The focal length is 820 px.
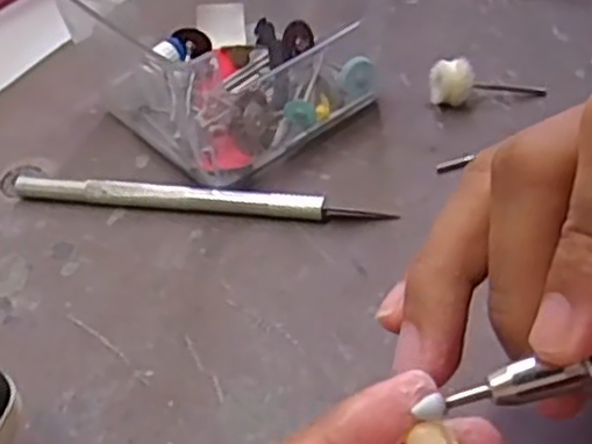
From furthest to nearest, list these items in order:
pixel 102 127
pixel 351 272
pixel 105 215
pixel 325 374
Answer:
pixel 102 127 → pixel 105 215 → pixel 351 272 → pixel 325 374

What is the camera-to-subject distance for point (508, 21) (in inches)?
14.19

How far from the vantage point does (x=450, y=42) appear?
353 mm

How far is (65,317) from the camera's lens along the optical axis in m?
0.265

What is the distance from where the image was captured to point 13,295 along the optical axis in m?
0.274

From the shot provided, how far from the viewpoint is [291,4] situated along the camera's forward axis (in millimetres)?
381

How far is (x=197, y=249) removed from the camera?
281 millimetres

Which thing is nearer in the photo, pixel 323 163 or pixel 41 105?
pixel 323 163

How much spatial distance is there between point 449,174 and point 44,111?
6.66 inches

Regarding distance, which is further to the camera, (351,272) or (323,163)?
(323,163)

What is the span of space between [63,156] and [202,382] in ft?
0.422

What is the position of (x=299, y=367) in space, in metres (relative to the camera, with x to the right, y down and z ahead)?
(0.001, 0.043, 0.242)

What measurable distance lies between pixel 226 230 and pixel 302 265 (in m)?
0.032

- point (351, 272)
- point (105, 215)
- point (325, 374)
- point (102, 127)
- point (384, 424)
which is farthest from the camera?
point (102, 127)

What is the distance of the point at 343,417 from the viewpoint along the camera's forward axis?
15.0cm

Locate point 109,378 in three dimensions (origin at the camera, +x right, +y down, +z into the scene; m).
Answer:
(-0.055, 0.047, 0.246)

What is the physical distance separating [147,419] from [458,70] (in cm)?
17.5

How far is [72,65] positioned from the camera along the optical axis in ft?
1.177

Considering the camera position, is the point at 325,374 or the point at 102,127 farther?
the point at 102,127

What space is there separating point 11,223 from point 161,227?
2.24 inches

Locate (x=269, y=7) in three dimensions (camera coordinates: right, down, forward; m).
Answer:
(-0.012, -0.100, 0.382)

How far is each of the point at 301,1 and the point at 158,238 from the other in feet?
0.501

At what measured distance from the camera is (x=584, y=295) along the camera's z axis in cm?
14.0
